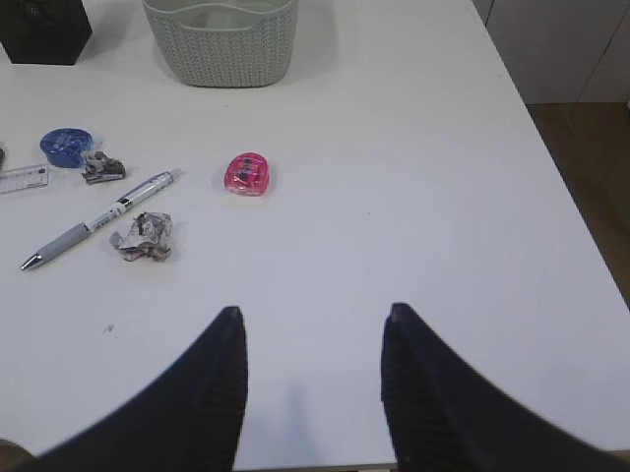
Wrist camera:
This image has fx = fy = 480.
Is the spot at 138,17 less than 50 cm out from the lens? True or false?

false

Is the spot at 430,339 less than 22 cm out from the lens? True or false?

true

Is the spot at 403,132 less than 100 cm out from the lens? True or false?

true

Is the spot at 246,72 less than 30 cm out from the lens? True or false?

false

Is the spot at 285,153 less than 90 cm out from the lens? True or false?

true

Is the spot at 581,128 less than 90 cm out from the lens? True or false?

false

